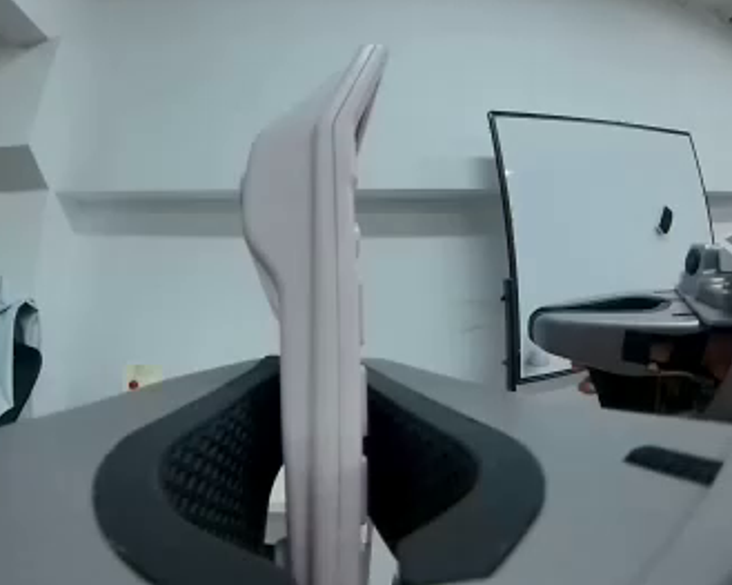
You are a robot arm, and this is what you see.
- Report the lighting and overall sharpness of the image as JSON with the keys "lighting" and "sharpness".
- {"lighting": "even, cool indoor light", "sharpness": "slightly soft"}
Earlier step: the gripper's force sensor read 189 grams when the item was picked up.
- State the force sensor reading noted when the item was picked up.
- The force sensor read 189 grams.
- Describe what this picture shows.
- A pale device with buttons along one side is held upright between two dark, textured gripper fingers, with a whiteboard and a white wall behind it.
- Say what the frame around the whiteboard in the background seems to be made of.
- Dark metal or plastic
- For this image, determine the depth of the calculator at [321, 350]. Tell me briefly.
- Depth: 81 millimetres.
